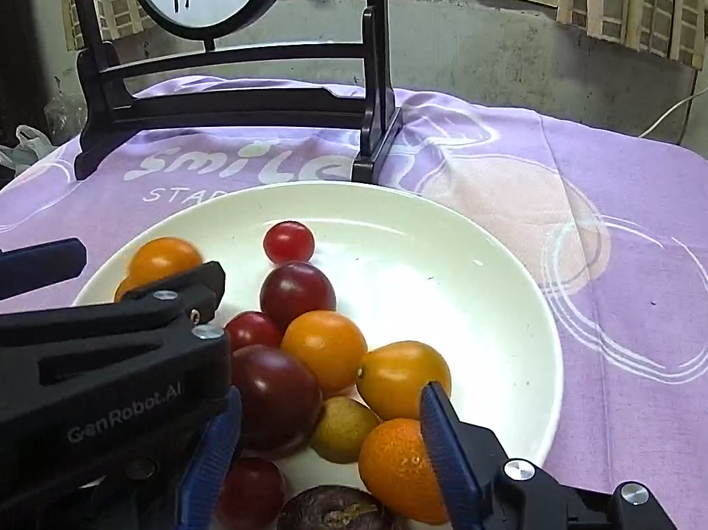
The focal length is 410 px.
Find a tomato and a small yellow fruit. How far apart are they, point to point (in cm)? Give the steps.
Tomato: pixel (290, 242), depth ~ 24.2 cm
Small yellow fruit: pixel (346, 423), depth ~ 15.3 cm
Offset in the image plane ~ 8.4 cm
Depth offset = 24.2 - 15.3 = 8.9 cm
Distance = sqrt(offset in the image plane**2 + depth offset**2) = sqrt(8.4**2 + 8.9**2) = 12.2 cm
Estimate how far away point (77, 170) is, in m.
0.415
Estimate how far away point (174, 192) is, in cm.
33.7
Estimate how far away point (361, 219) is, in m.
0.271
